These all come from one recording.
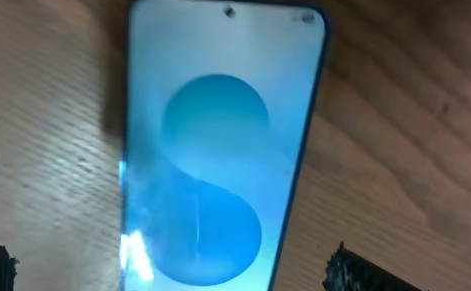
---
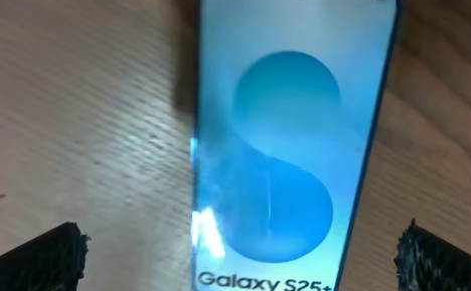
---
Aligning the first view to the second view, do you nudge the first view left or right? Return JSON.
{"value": "right"}

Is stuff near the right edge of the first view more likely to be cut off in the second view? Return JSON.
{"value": "yes"}

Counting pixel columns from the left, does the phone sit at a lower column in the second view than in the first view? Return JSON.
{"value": "no"}

